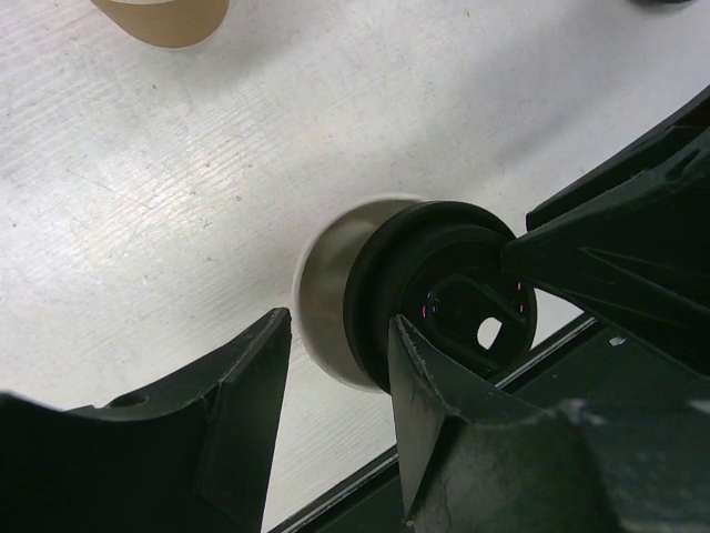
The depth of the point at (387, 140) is 27.0 centimetres.
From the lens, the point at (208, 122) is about 24.6 centimetres away.
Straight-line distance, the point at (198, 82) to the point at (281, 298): 13.2 centimetres.
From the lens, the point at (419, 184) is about 27.8 centimetres away.
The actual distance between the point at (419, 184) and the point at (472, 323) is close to 13.0 centimetres.
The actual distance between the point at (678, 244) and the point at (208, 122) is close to 22.7 centimetres.
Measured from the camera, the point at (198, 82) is 24.2 centimetres away.
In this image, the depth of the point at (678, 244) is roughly 11.9 centimetres.
